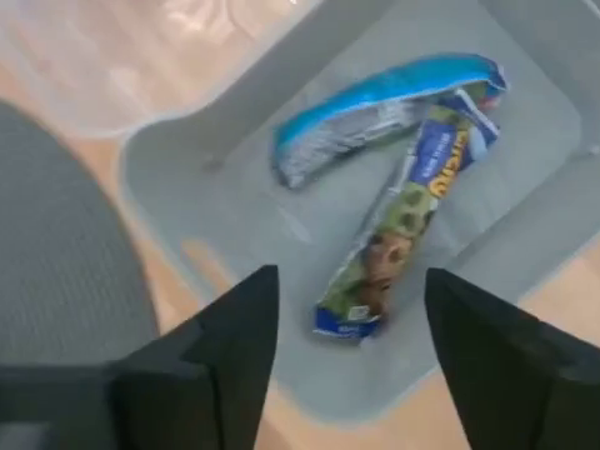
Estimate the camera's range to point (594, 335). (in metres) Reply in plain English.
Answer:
The scene depth at point (594, 335) is 0.208 m.
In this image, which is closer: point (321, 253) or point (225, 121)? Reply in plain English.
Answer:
Out of point (321, 253) and point (225, 121), closest to the camera is point (225, 121).
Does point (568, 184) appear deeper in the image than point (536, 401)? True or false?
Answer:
True.
